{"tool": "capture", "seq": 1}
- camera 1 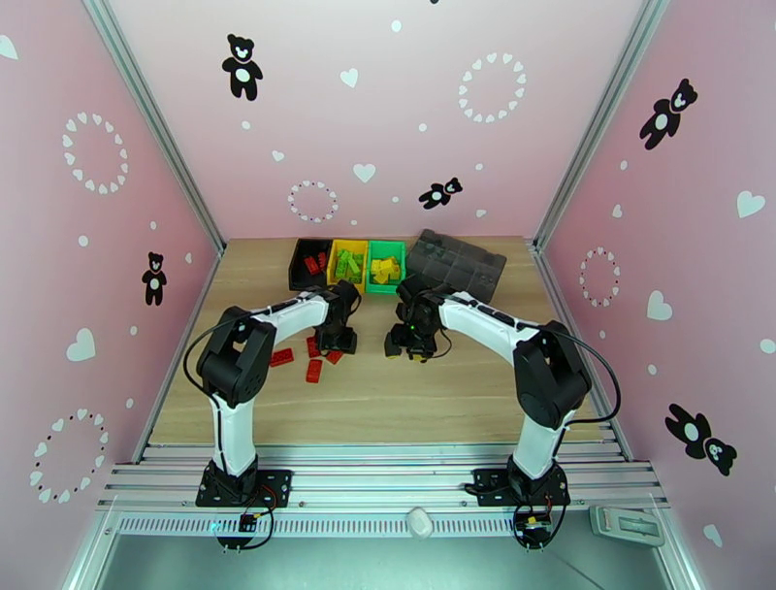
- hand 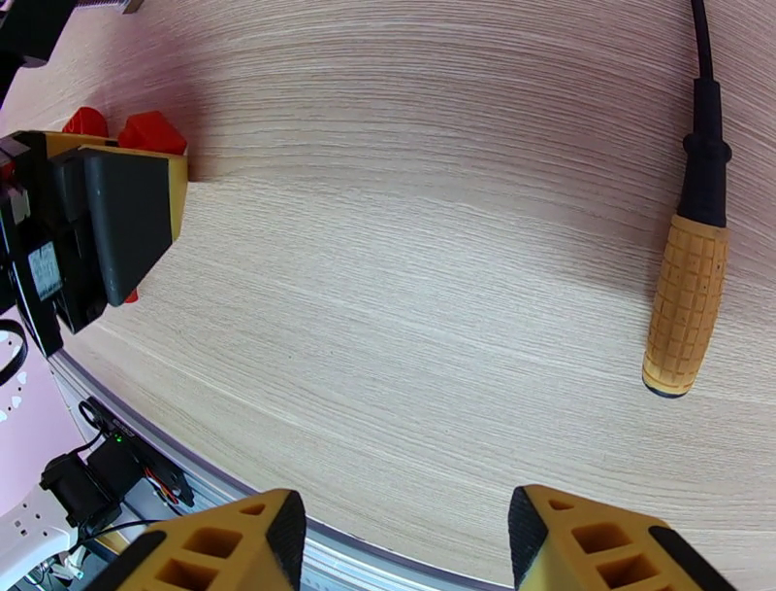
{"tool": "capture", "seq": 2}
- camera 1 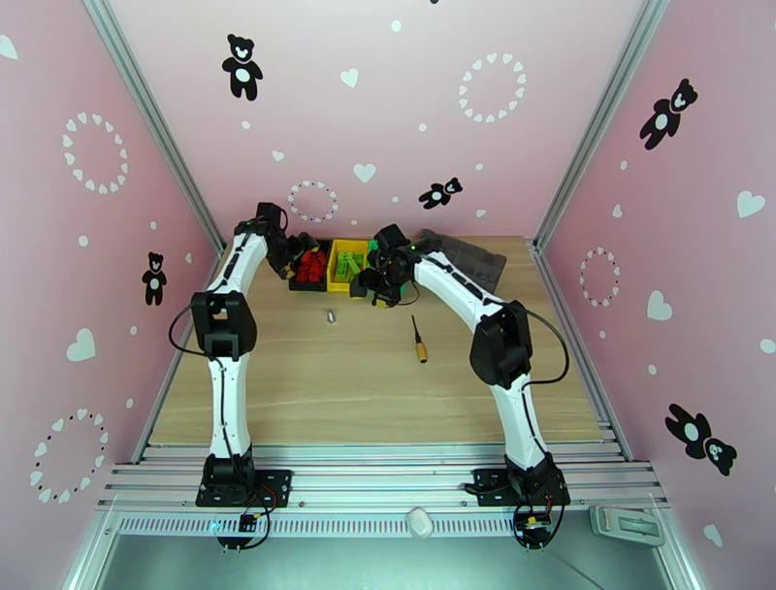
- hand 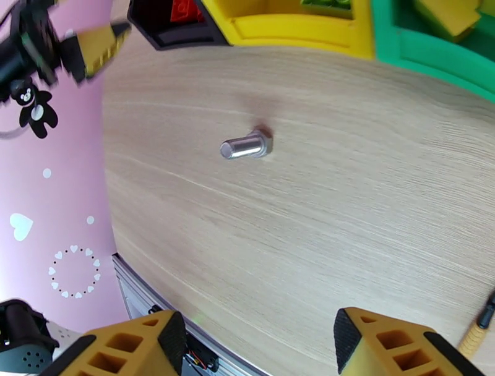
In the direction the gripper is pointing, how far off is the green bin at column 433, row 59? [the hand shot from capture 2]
Measured along the approach axis, the fingertips are short of the green bin at column 433, row 59 by 0.070 m.
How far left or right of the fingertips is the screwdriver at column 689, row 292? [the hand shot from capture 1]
The side offset from the fingertips to the screwdriver at column 689, row 292 works out to 0.075 m to the right.
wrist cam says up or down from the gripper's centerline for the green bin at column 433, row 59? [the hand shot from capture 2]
In the wrist camera image, pointing straight at the green bin at column 433, row 59 requires the gripper to move up.
